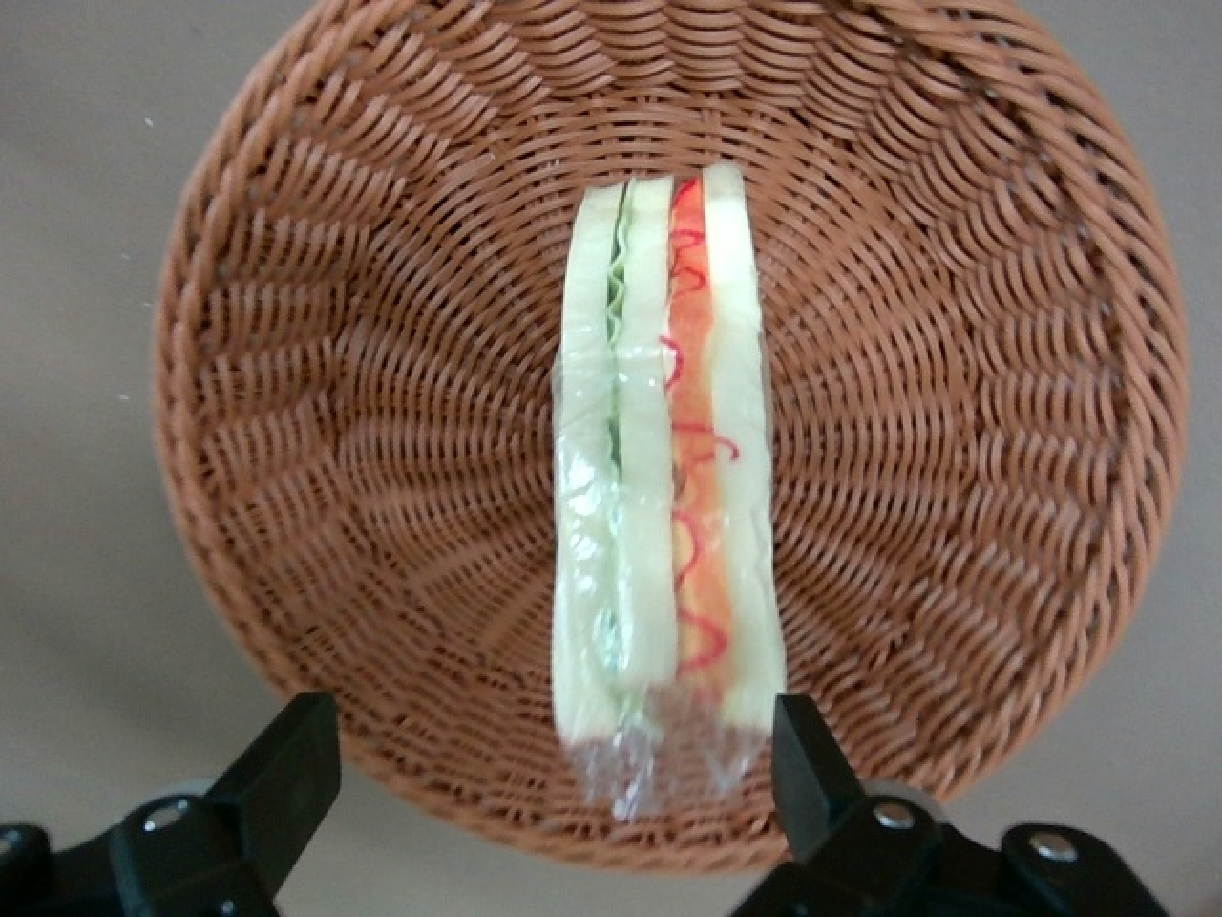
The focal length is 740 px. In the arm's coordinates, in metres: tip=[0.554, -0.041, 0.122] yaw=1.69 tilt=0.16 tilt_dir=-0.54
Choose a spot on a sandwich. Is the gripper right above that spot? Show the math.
Sandwich: at (667, 478)
Where the gripper would land: (561, 705)
Error right in the picture ≈ 0.023 m
Error up in the picture ≈ 0.048 m
Picture right, in the arm's axes = (cos(yaw), sin(yaw)) = (cos(1.69), sin(1.69)) = (-0.119, 0.993)
Picture up, in the arm's axes = (-sin(yaw), cos(yaw)) = (-0.993, -0.119)
Move = error right × picture right + error up × picture up = 0.023 × (-0.119, 0.993) + 0.048 × (-0.993, -0.119) = (-0.050, 0.017) m
Target = tip + move = (0.554, -0.041) + (-0.050, 0.017) = (0.504, -0.024) m
Distance to move = √((-0.050)² + 0.017²) = 0.053 m
Lined up (within 0.02 m)? 0.053 ≥ 0.02, so no
